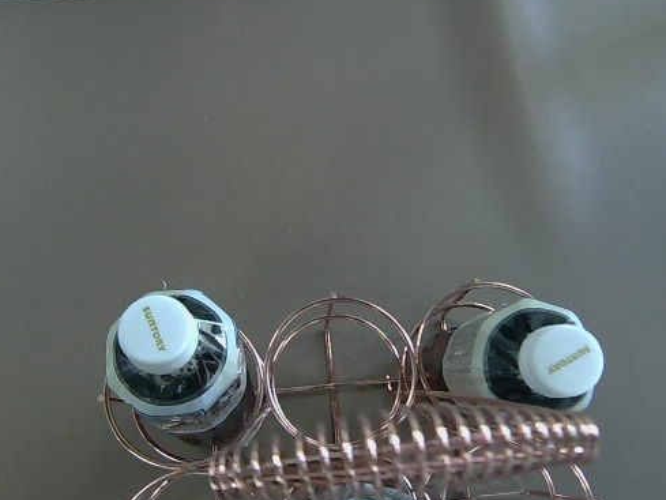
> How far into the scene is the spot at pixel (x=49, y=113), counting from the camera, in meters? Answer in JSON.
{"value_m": 0.502}
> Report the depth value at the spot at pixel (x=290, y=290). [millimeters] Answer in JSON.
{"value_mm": 471}
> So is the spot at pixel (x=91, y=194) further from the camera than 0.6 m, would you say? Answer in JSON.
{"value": false}
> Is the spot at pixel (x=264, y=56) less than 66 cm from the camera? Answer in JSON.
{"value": true}
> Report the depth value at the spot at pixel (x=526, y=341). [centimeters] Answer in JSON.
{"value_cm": 26.8}
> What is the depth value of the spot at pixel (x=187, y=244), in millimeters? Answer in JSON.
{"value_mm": 477}
